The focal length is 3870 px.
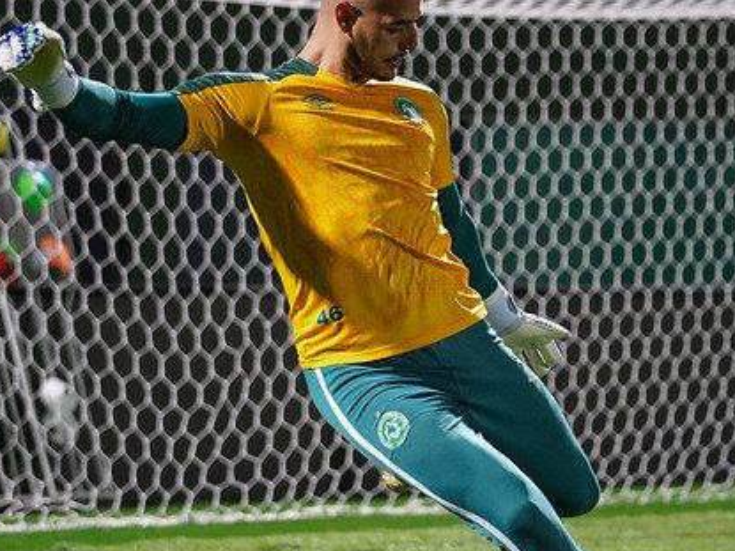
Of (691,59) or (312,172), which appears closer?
(312,172)

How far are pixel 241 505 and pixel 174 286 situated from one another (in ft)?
3.49

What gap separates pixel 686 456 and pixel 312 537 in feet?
14.9

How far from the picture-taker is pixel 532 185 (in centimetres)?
1887

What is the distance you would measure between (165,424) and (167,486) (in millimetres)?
578

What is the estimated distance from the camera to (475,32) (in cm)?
1923

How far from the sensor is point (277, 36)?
693 inches

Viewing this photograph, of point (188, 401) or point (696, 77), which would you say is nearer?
point (188, 401)

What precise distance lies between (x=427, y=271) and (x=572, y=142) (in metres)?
11.5

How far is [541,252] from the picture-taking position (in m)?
18.6

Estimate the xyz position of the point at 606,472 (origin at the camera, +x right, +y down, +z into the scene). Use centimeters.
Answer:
(113, 93, 1826)

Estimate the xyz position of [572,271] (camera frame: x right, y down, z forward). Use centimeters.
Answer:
(100, -2, 1888)

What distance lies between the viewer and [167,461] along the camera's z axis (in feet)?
53.3

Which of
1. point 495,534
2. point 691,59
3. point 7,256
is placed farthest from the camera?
point 691,59

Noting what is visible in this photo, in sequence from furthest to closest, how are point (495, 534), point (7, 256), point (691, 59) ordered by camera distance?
point (691, 59), point (7, 256), point (495, 534)

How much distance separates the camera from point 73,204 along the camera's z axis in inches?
633

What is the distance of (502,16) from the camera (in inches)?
710

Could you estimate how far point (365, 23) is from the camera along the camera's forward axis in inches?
299

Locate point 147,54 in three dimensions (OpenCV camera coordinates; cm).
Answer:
(-94, -94, 1652)

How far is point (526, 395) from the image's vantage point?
25.2ft

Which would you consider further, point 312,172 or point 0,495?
point 0,495

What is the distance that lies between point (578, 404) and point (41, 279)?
11.3 feet

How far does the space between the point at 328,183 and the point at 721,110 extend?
13.1 metres
